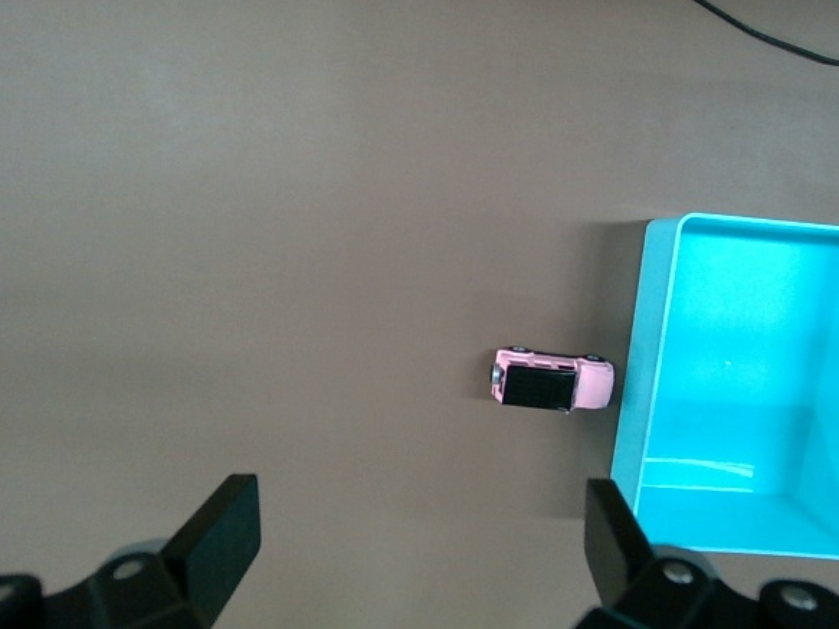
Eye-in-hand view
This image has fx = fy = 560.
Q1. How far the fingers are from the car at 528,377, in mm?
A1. approximately 397 millimeters

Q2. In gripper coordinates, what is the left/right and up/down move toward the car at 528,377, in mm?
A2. 79 millimeters right, then 76 millimeters down

